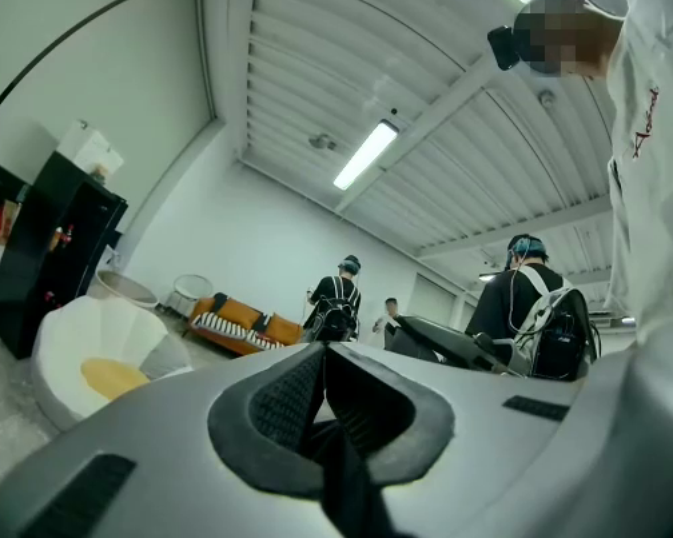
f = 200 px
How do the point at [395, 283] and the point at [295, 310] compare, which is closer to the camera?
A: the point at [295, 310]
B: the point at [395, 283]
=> A
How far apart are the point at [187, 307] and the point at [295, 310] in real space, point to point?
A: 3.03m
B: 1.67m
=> B
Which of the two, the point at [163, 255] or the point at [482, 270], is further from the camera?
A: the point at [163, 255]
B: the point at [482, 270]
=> B
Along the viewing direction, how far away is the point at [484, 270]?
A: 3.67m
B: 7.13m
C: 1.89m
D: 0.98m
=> A
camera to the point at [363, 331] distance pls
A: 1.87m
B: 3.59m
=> B
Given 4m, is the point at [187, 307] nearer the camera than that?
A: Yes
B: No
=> A
